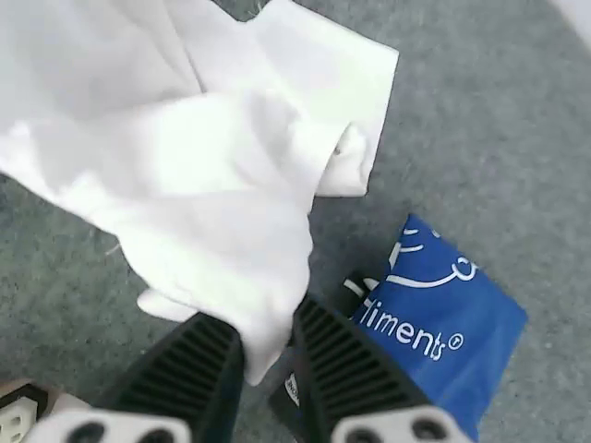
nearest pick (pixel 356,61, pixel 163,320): Pixel 163,320
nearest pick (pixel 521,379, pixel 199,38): Pixel 199,38
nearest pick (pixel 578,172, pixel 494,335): Pixel 494,335
